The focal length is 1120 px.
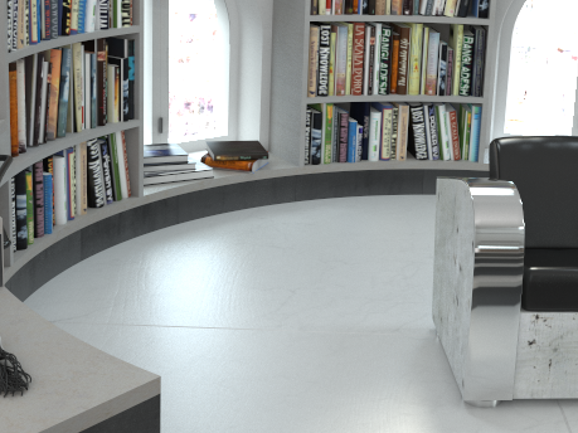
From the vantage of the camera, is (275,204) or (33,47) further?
(275,204)

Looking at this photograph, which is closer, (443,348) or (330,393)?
(330,393)

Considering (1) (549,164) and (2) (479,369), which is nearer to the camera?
(2) (479,369)

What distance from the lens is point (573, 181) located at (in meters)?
3.70

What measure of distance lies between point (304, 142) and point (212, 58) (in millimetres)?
21153

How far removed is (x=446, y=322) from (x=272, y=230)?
1.47m

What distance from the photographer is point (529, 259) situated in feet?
11.2

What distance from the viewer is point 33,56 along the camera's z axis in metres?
4.14

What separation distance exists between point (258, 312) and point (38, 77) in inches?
46.2

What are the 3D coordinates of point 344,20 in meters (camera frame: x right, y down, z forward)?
(0.26, -0.93, 5.26)

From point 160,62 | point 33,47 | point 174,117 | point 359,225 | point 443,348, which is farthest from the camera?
point 174,117

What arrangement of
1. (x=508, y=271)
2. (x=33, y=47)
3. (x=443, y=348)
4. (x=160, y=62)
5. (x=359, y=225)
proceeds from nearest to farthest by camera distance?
(x=508, y=271), (x=443, y=348), (x=33, y=47), (x=359, y=225), (x=160, y=62)

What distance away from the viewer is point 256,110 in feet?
18.4

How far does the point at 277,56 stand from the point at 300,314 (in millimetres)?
1803

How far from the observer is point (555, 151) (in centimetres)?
373

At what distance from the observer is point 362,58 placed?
17.6ft

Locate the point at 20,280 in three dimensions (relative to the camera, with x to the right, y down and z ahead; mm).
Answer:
(-938, 220, 4087)

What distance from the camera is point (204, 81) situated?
85.8ft

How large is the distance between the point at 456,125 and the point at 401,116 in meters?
0.29

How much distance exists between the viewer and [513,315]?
3278 mm

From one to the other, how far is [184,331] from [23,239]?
2.31ft

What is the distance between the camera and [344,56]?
5333mm

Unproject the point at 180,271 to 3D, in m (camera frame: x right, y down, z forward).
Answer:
(-0.42, 0.21, 4.47)
